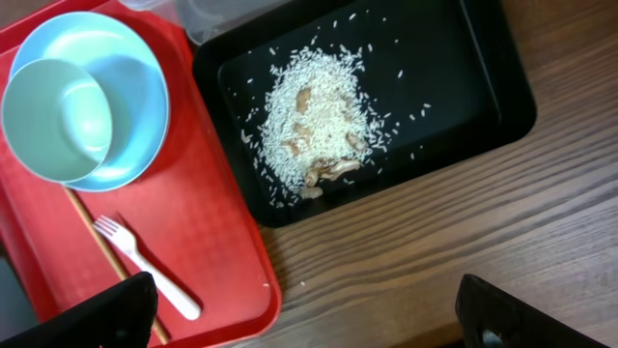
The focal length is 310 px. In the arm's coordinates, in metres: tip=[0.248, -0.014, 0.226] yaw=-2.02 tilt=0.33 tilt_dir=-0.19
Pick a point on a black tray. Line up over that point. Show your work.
Black tray: pixel (454, 52)
Going straight down, the gripper lands at: (326, 182)
Gap right in the image ~ 0.119 m
Gap up in the image ~ 0.128 m
Image right, in the arm's axes = (cos(yaw), sin(yaw)) = (cos(-2.02), sin(-2.02)) = (-0.434, -0.901)
Image up, in the arm's axes = (-sin(yaw), cos(yaw)) = (0.901, -0.434)
Move = gap right * image right + gap up * image up = 0.119 * (-0.434, -0.901) + 0.128 * (0.901, -0.434) = (0.064, -0.163) m
Target = tip + move = (0.248, -0.014) + (0.064, -0.163) = (0.312, -0.177) m
Distance to move = sqrt(0.064**2 + (-0.163)**2) = 0.175 m
Lined up already (within 0.02 m)? 0.175 >= 0.02, so no
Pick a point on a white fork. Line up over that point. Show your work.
White fork: pixel (110, 228)
Going straight down, the gripper lands at: (326, 182)
Gap right in the image ~ -0.250 m
Gap up in the image ~ -0.059 m
Image right, in the arm's axes = (cos(yaw), sin(yaw)) = (cos(-2.02), sin(-2.02)) = (-0.434, -0.901)
Image up, in the arm's axes = (-sin(yaw), cos(yaw)) = (0.901, -0.434)
Move = gap right * image right + gap up * image up = -0.250 * (-0.434, -0.901) + (-0.059) * (0.901, -0.434) = (0.055, 0.251) m
Target = tip + move = (0.248, -0.014) + (0.055, 0.251) = (0.303, 0.237) m
Distance to move = sqrt(0.055**2 + 0.251**2) = 0.257 m
Lined up already (within 0.02 m)? 0.257 >= 0.02, so no
